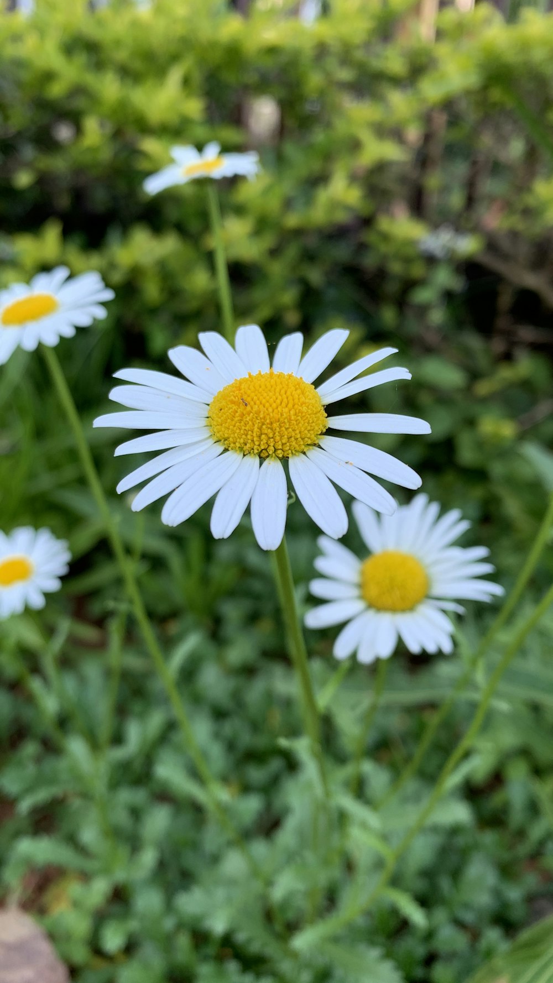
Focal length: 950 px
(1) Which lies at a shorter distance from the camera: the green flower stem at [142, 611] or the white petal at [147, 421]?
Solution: the white petal
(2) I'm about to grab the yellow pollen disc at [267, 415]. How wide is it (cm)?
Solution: 2cm
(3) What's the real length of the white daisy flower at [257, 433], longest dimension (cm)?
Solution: 6cm
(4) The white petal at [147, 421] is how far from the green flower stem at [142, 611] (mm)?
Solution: 67mm
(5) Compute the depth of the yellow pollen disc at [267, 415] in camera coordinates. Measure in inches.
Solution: 6in
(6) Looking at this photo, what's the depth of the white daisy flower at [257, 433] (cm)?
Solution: 16cm
